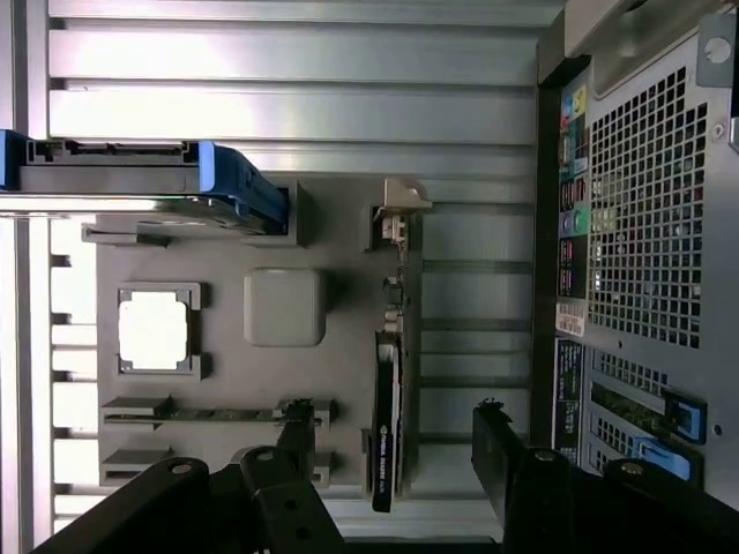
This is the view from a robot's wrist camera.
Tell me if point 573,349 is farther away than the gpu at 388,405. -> Yes.
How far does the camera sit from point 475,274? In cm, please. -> 30.9 centimeters.
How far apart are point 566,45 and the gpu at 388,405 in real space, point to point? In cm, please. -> 22.0 centimeters.
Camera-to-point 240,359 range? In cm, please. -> 30.6 centimeters.
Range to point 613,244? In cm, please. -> 22.8 centimeters.
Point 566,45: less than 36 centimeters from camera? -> Yes.
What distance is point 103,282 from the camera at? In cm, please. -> 30.4 centimeters.
